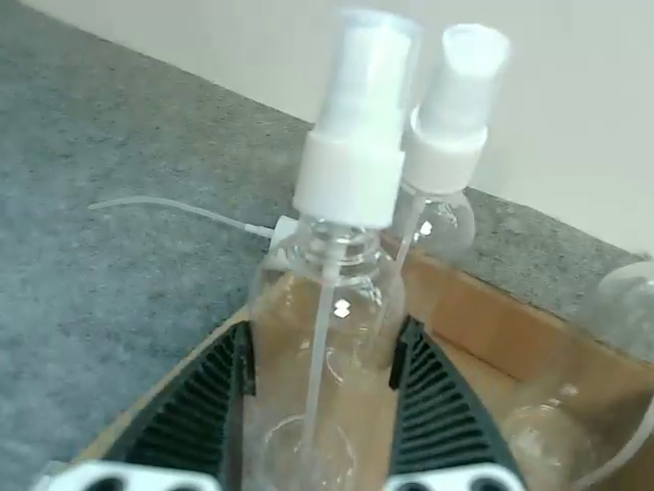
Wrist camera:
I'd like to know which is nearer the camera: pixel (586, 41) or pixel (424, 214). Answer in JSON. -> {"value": "pixel (424, 214)"}
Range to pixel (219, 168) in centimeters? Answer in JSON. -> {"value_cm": 30.7}
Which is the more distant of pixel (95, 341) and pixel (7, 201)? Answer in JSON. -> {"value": "pixel (7, 201)"}
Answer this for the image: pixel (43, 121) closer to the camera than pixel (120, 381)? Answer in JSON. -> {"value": false}
